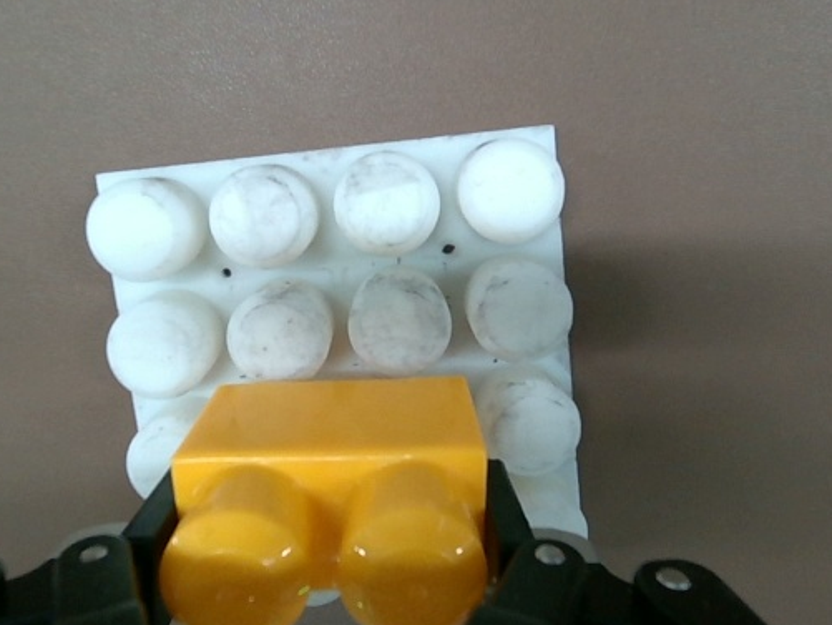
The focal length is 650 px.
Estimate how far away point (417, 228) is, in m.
0.164
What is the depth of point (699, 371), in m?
0.189
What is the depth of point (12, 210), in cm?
18.6
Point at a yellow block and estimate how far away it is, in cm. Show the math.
Location: (314, 486)
Edge pixels: (178, 506), (484, 506)
Span in the image = 484 - 178 = 306 px
Real span ≈ 5.9 cm
Distance from the camera = focal length * real span / span in the image = 650 * 5.9 / 306 = 12.5 cm
